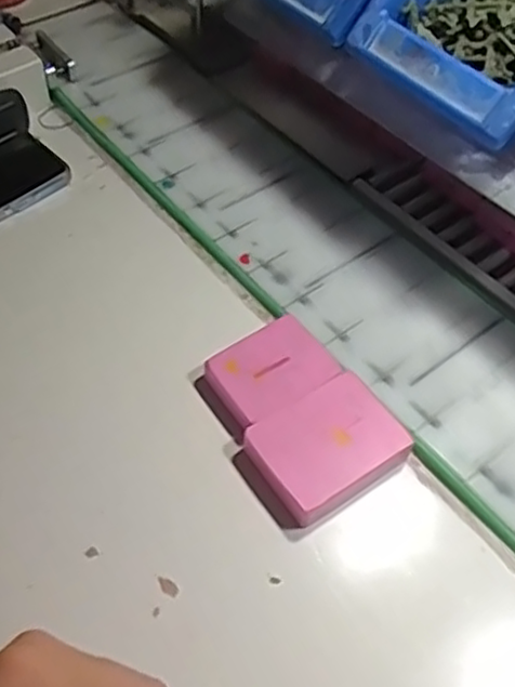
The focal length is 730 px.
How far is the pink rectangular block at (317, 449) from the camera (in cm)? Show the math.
Edges: (268, 485), (382, 404)
Physical size ≈ 7.8 cm
Size in pixels = sqrt((382 - 268)^2 + (485 - 404)^2) = 140 px
Depth = focal length * physical size / size in pixels = 730 * 7.8 / 140 = 40.7 cm
